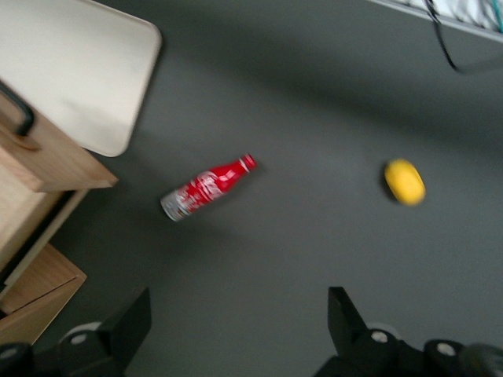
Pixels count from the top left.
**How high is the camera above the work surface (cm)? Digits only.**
59.3

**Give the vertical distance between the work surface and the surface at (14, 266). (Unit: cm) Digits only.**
22.2

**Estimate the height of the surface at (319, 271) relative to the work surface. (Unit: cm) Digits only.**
0.0

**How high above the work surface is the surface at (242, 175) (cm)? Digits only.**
2.6

